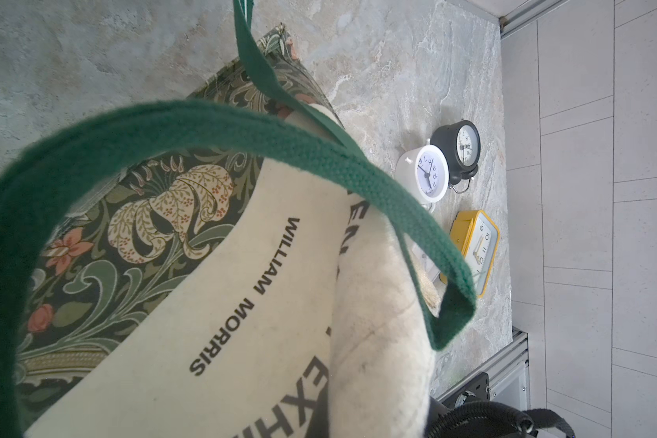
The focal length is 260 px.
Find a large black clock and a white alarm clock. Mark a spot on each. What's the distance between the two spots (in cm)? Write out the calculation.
Large black clock: pixel (455, 139), depth ~ 45.4 cm
White alarm clock: pixel (421, 173), depth ~ 43.8 cm
Offset in the image plane ~ 8.7 cm
Depth offset = 45.4 - 43.8 = 1.6 cm
Total distance = sqrt(offset in the image plane**2 + depth offset**2) = sqrt(8.7**2 + 1.6**2) = 8.8 cm
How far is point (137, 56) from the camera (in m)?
0.249
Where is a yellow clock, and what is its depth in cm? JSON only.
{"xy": [473, 233], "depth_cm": 52.2}
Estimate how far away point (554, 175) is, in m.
0.588
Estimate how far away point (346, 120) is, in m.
0.378
